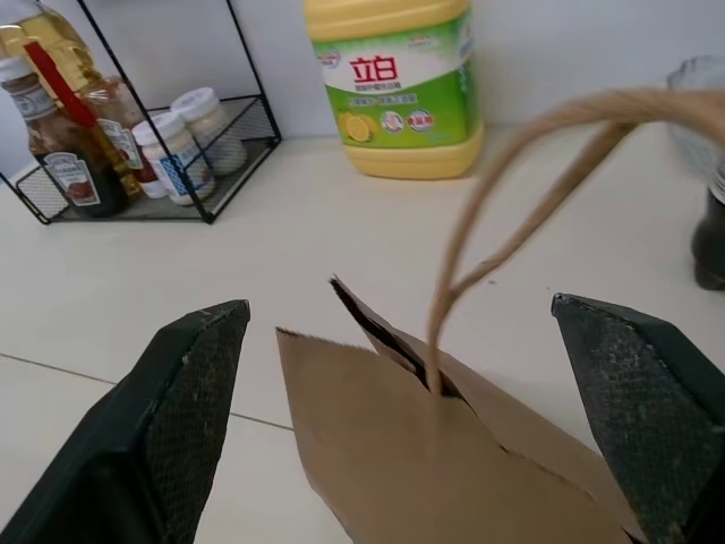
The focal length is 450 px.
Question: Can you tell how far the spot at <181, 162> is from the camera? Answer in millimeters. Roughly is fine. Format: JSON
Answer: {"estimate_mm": 518}

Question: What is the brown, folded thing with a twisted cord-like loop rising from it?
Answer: It looks like a brown paper bag with a twisted paper handle.

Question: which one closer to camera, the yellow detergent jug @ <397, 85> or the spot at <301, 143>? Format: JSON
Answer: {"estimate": "yellow detergent jug @ <397, 85>"}

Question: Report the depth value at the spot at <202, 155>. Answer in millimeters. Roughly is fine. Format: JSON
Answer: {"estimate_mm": 532}

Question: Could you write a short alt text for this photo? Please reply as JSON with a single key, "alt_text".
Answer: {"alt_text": "A robot gripper's two dark fingers around a brown paper bag on a white surface, with a yellow jug and a rack of bottles behind."}

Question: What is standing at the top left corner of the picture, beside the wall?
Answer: It is a black wire rack holding several bottles and jars.

